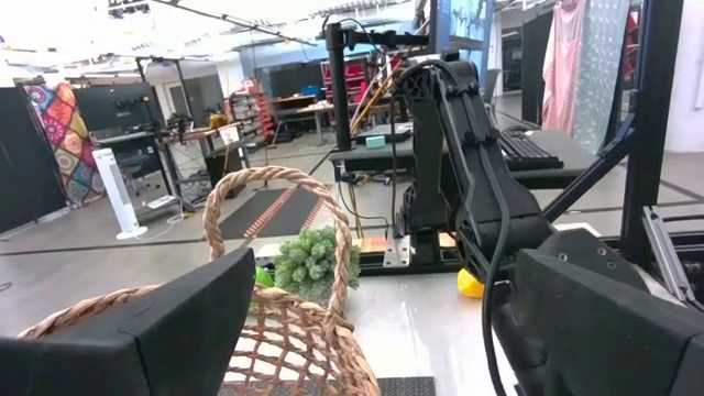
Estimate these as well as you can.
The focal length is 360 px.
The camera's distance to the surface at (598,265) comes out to 20 cm.
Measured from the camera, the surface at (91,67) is 459 cm away.
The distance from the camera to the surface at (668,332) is 6 cm.
